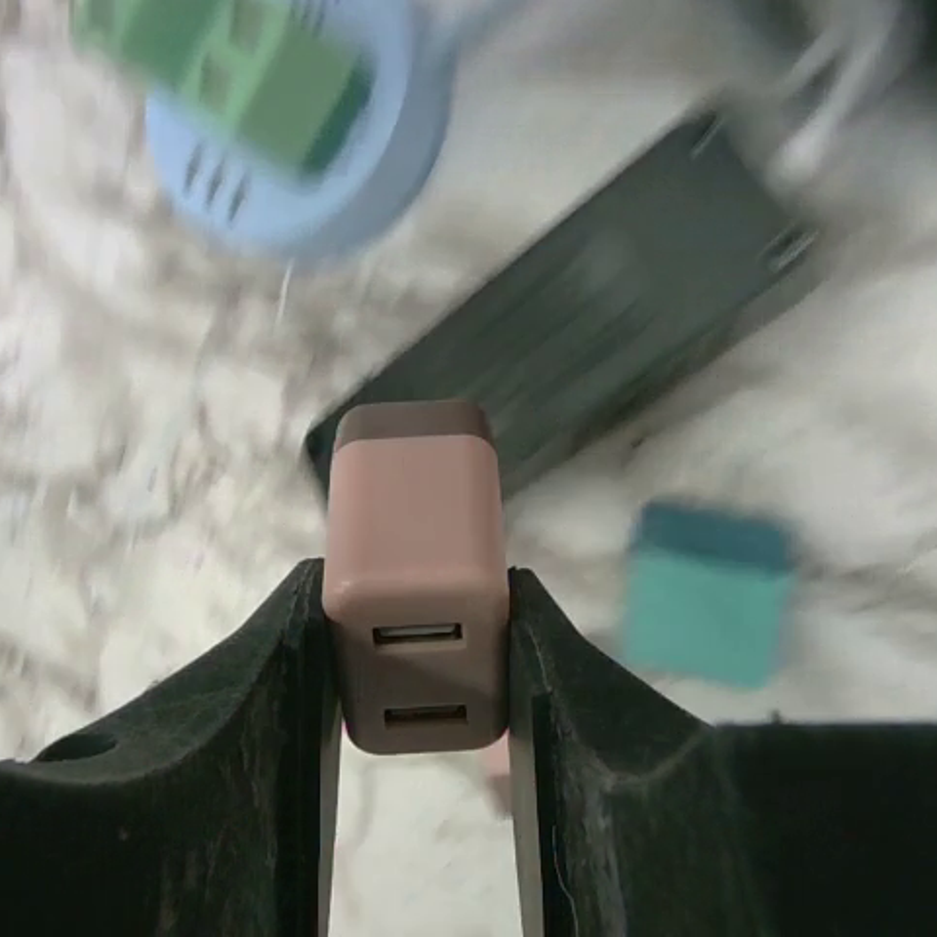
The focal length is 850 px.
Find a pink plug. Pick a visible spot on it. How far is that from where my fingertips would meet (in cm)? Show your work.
Where the fingertips would meet: pixel (426, 581), depth ≈ 14.9 cm
Pink plug: pixel (414, 567), depth ≈ 11.9 cm
Ahead = object depth - fingertip depth = 11.9 - 14.9 = -3.0 cm
Right of the fingertips ≈ -0.1 cm
Down from the fingertips ≈ -0.6 cm
Total distance = √(ahead² + right² + down²) = √((-3.0)² + (-0.1)² + (-0.6)²) = 3.1 cm
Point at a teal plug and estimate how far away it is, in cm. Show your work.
Position in the image: (709, 592)
Edges: (694, 677), (722, 509)
Apparent size = √((722 - 694)² + (677 - 509)²) = 170 px
Real size ≈ 4.9 cm
Distance from the camera = focal length · real size / apparent size = 850 · 4.9 / 170 = 24.5 cm
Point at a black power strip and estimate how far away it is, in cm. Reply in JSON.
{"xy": [602, 315], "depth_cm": 22.6}
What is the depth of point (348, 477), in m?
0.133
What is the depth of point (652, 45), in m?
0.259
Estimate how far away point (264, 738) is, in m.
0.080
